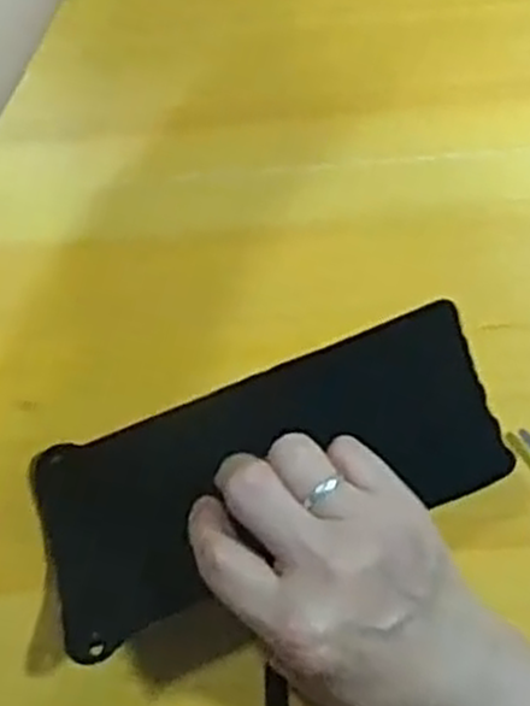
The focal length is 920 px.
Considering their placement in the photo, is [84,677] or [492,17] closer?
[84,677]

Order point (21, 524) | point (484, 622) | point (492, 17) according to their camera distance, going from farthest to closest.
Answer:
point (492, 17) > point (21, 524) > point (484, 622)

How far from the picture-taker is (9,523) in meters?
0.407

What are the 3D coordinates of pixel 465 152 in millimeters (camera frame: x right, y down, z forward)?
(96, -96, 435)

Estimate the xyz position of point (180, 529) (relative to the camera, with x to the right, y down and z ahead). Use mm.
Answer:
(-35, 72, 384)

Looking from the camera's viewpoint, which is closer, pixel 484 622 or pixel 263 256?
pixel 484 622

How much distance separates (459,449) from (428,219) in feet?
0.349

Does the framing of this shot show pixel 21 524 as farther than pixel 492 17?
No

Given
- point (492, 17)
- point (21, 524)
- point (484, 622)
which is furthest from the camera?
point (492, 17)

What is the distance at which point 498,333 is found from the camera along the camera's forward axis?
0.421 metres

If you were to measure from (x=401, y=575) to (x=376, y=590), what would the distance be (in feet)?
0.042

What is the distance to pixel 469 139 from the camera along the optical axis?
436 mm

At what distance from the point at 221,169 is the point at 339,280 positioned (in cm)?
7.6

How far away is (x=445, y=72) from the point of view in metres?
0.443

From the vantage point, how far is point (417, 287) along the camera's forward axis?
42.0 centimetres

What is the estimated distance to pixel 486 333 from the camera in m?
0.420

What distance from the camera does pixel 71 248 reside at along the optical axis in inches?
16.22

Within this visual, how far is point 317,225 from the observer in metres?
0.427

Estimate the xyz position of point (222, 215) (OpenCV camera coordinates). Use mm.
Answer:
(-20, -64, 424)

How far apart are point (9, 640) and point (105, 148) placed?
0.725 ft

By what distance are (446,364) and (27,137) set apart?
8.43 inches

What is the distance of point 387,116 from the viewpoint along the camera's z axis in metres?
0.438

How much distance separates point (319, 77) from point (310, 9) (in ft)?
0.121
